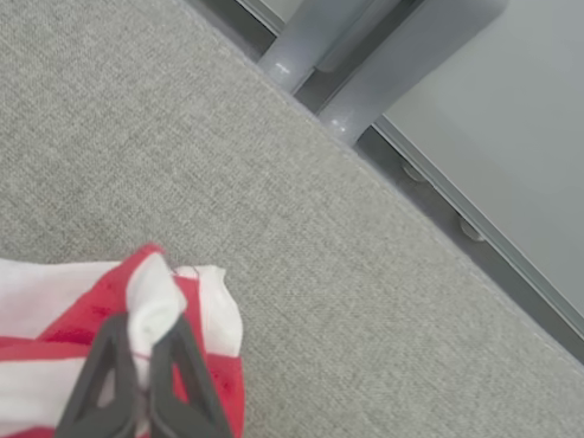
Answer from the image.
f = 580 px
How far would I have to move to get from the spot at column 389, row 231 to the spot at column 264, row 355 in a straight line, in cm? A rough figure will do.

I get 6 centimetres.

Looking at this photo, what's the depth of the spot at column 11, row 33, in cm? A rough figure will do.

That's 16 centimetres.

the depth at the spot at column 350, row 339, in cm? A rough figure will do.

Looks like 18 centimetres.

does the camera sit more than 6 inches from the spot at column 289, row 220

Yes.

